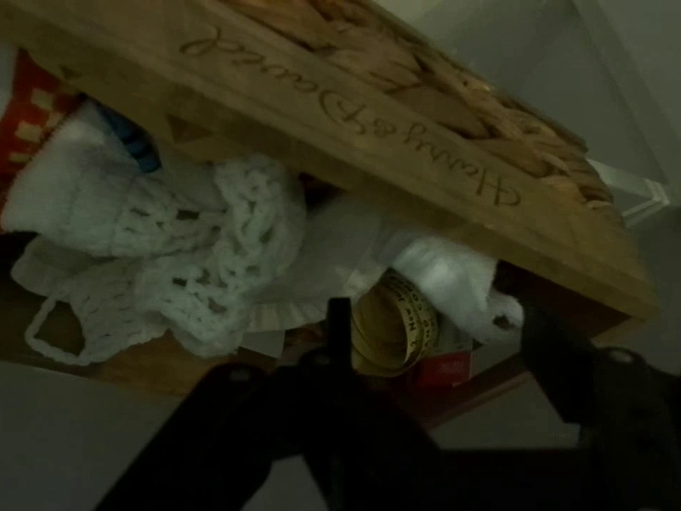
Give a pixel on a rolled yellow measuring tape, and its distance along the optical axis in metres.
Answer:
[418,326], 0.304 metres

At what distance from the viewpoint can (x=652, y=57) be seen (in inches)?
13.86

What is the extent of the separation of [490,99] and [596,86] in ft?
0.89

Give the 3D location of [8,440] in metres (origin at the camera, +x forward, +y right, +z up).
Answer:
(0.476, -0.302, -0.168)

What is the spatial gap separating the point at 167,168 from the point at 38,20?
0.06 metres

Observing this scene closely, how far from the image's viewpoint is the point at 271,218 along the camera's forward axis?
180 mm

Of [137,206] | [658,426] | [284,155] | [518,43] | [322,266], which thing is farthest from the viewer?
[518,43]

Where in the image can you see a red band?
(22, 130)

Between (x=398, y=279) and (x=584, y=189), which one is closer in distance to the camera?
(x=584, y=189)

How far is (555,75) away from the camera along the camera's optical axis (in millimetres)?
526

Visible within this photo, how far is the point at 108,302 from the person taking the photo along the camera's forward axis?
259mm

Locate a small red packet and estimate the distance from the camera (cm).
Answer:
(443, 369), 30.5 cm

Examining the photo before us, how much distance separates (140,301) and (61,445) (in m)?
0.38

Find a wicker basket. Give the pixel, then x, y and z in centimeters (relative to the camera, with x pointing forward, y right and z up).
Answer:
[379,57], at (19.7, 1.5, 7.5)

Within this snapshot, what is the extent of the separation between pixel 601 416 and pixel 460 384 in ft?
0.67

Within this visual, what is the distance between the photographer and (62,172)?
0.18m

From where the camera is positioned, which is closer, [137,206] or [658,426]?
[658,426]

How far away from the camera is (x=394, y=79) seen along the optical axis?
191mm

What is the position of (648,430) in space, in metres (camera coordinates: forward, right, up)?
(0.090, 0.054, -0.031)

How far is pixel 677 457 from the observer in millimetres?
84

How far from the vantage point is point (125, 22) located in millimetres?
131
